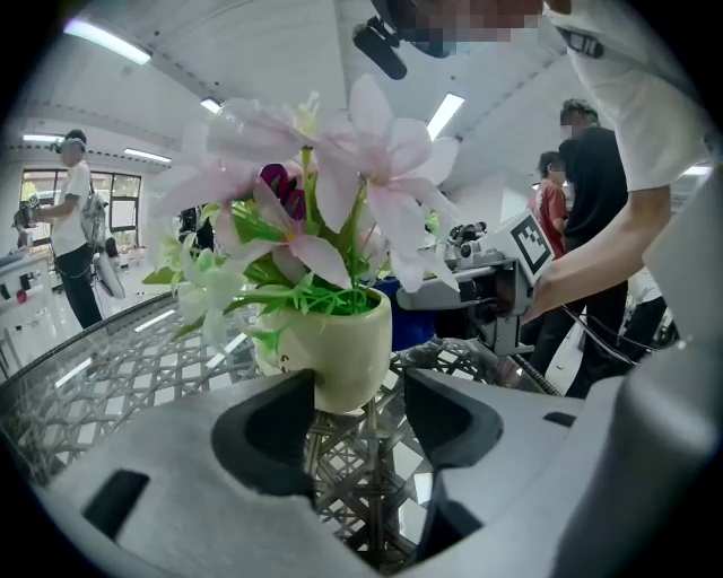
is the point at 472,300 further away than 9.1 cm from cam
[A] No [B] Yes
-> [B]
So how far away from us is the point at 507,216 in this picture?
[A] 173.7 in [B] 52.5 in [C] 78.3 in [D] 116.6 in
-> [D]
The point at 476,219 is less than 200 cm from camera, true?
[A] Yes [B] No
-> [B]
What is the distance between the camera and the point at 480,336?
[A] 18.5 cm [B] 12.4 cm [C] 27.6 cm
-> [A]
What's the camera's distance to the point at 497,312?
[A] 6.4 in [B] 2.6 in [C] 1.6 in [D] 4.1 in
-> [A]
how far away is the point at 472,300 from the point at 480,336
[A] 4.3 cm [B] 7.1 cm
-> [B]
